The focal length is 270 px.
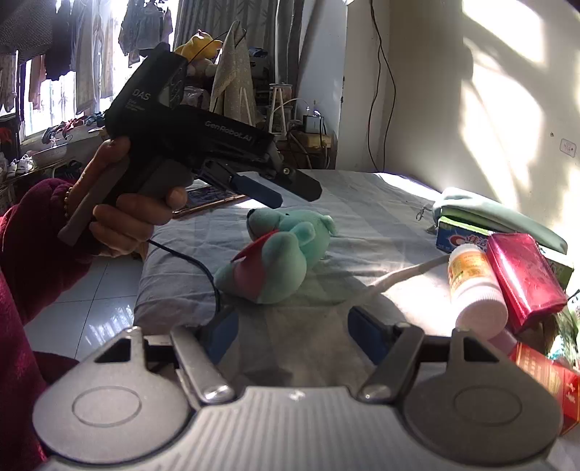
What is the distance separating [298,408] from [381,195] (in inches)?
19.31

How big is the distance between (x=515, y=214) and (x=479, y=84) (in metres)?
0.352

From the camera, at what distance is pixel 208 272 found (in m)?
0.256

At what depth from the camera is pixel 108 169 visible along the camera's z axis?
0.528ft

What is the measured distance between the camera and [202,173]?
0.213m

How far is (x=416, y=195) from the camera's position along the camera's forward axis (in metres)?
0.529

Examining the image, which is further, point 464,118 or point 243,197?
point 464,118

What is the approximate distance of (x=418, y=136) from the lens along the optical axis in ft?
2.005

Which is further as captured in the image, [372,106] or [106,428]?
[372,106]

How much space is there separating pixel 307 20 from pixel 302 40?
0.319ft

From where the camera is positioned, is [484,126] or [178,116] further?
[484,126]

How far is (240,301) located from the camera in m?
0.220

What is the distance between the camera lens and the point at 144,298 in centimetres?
22.2

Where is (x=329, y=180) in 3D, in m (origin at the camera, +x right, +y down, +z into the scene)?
(0.067, -0.143, 0.543)

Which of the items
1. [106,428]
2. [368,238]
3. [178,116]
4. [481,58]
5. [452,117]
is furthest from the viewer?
[452,117]

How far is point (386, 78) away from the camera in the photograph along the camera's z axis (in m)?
0.655

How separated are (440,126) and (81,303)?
5.270 ft

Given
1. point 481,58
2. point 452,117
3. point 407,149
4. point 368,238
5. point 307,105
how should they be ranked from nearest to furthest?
point 368,238
point 481,58
point 452,117
point 407,149
point 307,105

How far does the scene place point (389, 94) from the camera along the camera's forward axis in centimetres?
67.1

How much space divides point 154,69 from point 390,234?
328 mm

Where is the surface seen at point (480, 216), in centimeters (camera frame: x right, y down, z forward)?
(23.6, -4.2, 28.6)

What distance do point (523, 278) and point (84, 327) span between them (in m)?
1.409

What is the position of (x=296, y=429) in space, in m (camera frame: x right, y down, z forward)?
(0.000, 0.035, 0.045)
